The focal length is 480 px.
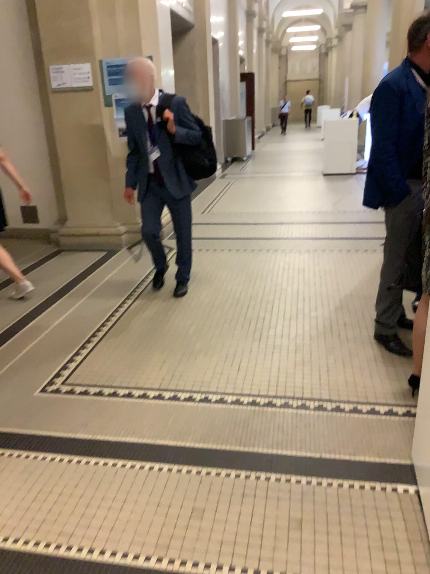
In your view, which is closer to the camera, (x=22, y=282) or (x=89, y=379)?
(x=89, y=379)

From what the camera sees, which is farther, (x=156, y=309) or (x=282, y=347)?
(x=156, y=309)

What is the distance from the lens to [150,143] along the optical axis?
11.1 feet

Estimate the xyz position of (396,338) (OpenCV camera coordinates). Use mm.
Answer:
(1064, 337, 2797)

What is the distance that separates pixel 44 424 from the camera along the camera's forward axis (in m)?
2.29

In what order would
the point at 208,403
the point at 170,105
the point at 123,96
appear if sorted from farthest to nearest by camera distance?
the point at 123,96, the point at 170,105, the point at 208,403

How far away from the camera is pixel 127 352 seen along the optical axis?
9.61 ft

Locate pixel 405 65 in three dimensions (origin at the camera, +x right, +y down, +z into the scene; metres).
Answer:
(1.02, -1.15, 2.56)

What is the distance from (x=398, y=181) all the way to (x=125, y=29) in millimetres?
3398

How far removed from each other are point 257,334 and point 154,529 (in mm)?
1574

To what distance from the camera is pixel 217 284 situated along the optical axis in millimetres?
3926

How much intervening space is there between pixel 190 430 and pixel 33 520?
74cm

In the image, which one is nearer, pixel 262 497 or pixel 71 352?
pixel 262 497

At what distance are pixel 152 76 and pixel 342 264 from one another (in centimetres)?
227

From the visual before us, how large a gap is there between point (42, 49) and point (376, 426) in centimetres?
453

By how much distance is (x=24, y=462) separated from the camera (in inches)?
81.1

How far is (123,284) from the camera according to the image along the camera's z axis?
4.02 metres

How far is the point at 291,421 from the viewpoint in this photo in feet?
7.34

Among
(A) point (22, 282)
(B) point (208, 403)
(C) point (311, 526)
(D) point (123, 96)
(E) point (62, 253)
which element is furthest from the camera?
(E) point (62, 253)

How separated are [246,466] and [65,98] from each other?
4125 mm

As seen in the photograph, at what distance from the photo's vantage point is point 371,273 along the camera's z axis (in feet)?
13.4

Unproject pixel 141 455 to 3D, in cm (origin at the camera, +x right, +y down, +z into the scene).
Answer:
(-31, 75, 206)

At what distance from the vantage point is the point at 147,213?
142 inches
